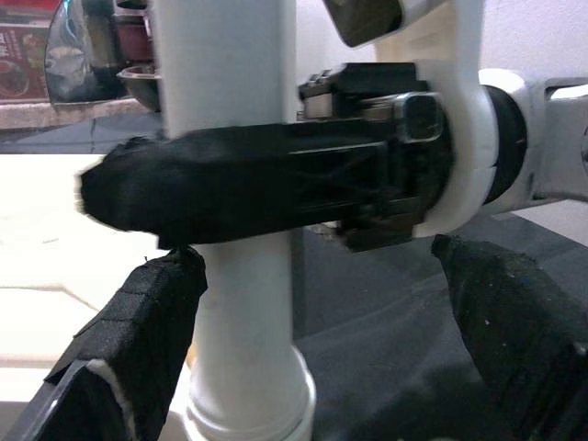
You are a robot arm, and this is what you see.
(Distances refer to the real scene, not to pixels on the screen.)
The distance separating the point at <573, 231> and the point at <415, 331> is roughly 0.270 m.
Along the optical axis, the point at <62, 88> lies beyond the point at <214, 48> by 0.880 m.
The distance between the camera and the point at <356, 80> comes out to 0.109 m.
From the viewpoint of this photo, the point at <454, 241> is 0.098 m away.
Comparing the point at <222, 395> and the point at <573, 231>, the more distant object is the point at <573, 231>.
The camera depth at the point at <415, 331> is 0.250 m.
